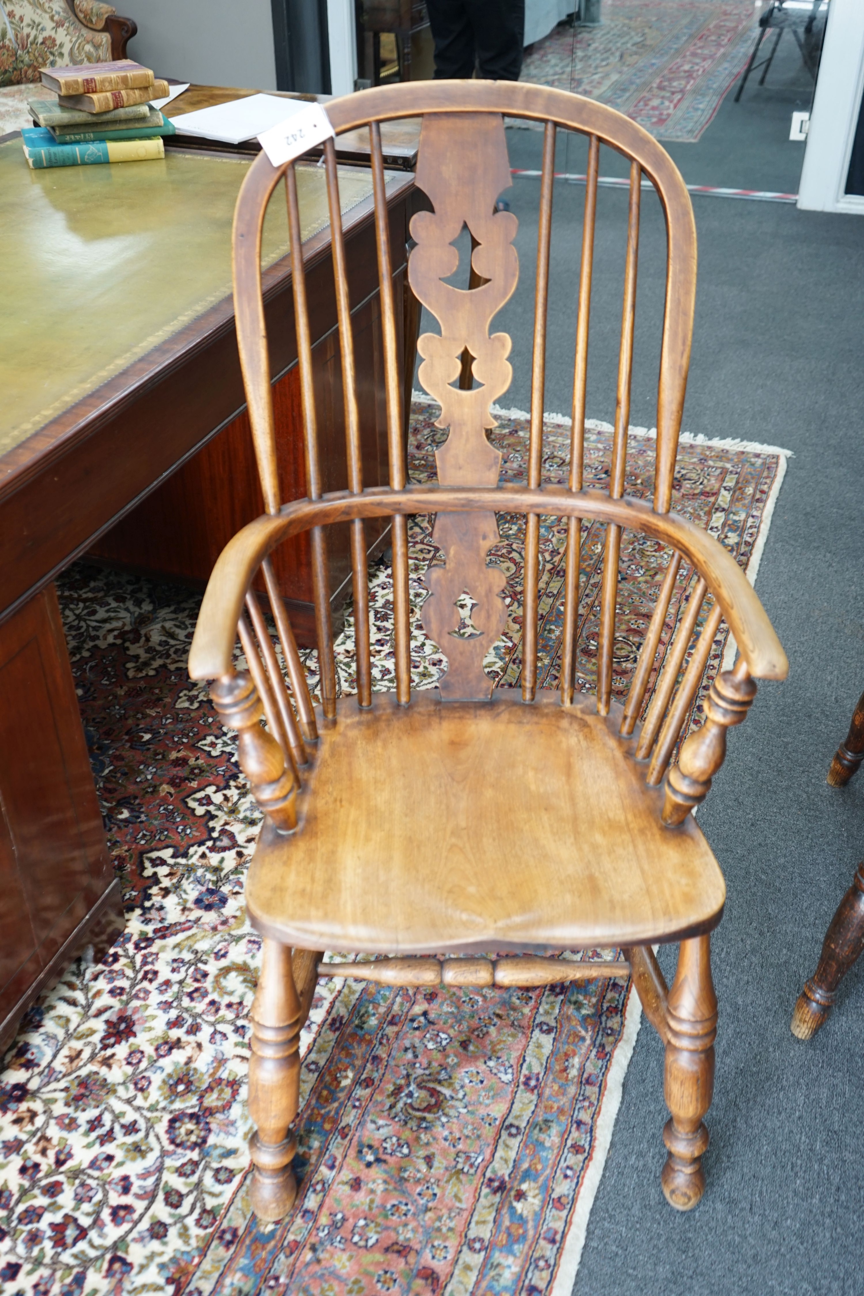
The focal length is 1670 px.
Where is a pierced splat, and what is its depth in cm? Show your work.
Pixel: (465, 414)
Edge pixels: (465, 113), (465, 699)
Span in pixels = 699 − 113 = 586 px
Real span ≈ 65.6 cm
Depth = focal length × real span / span in pixels = 1670 × 65.6 / 586 = 186.9 cm
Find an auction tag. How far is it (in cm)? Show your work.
Pixel: (297, 133)
Edge pixels: (266, 153), (326, 115)
Span in pixels = √((326 − 266)² + (153 − 115)²) = 71 px
Real span ≈ 7.6 cm
Depth = focal length × real span / span in pixels = 1670 × 7.6 / 71 = 178.8 cm
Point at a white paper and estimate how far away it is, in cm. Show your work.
Pixel: (237, 118)
Edge pixels: (177, 130), (307, 105)
Span in pixels = √((307 − 177)² + (130 − 105)²) = 132 px
Real span ≈ 21.4 cm
Depth = focal length × real span / span in pixels = 1670 × 21.4 / 132 = 270.7 cm
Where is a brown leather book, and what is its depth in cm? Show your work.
Pixel: (97, 77)
Edge pixels: (42, 81), (152, 74)
Span in pixels = √((152 − 42)² + (81 − 74)²) = 110 px
Real span ≈ 16.5 cm
Depth = focal length × real span / span in pixels = 1670 × 16.5 / 110 = 250.5 cm
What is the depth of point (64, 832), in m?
2.029
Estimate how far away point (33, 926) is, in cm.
200.4
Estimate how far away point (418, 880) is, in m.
1.724
